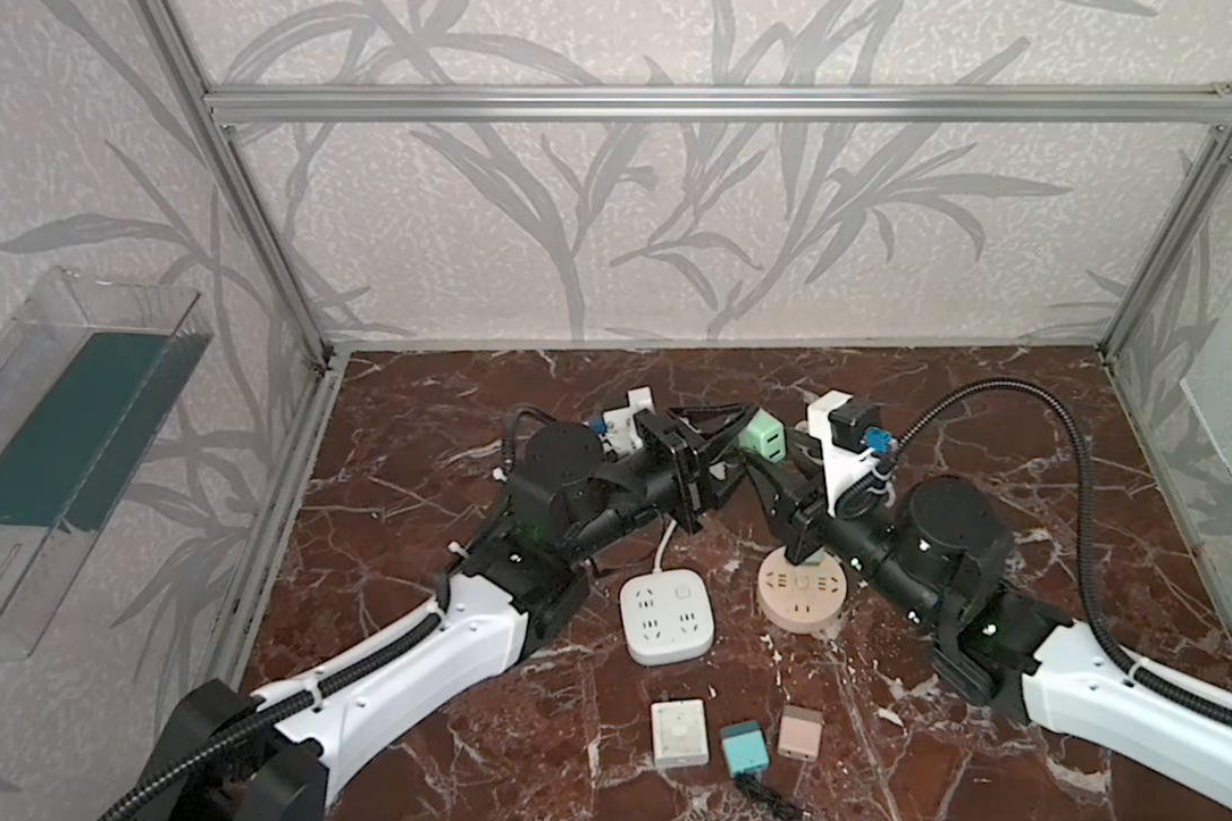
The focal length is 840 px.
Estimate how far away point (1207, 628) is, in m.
0.96
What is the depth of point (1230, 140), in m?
0.99
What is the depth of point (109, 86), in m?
0.83
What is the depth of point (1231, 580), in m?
1.03
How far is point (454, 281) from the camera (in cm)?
119.5
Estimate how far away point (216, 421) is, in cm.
103.4
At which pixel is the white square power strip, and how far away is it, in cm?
(668, 614), 93.5 cm
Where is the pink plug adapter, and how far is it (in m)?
(801, 734), 0.862 m
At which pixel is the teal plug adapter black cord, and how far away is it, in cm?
(744, 744), 85.2 cm
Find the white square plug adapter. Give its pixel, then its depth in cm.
(679, 730), 85.3 cm
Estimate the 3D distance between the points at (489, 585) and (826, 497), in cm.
26.0
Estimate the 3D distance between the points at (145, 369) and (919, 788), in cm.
81.9
